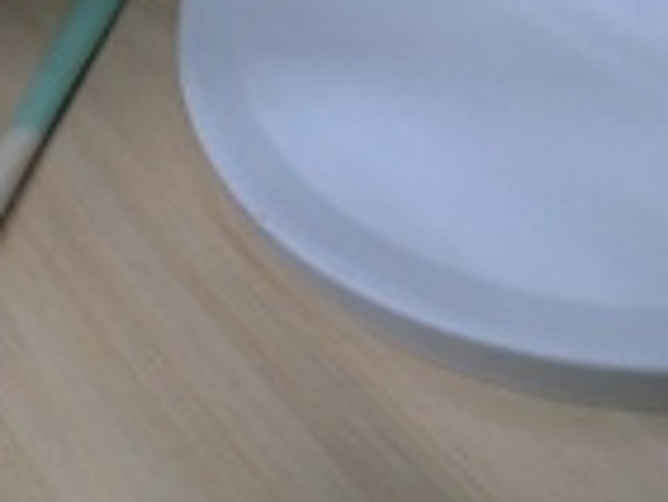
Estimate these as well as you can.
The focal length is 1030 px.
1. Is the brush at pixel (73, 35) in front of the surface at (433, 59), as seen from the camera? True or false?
false
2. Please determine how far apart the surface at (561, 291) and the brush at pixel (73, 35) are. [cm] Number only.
13.6
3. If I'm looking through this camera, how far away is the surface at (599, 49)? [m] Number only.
0.200
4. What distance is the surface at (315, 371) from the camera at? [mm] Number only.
184
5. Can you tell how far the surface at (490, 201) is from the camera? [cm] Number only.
18.5
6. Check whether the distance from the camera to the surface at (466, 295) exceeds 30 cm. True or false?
false
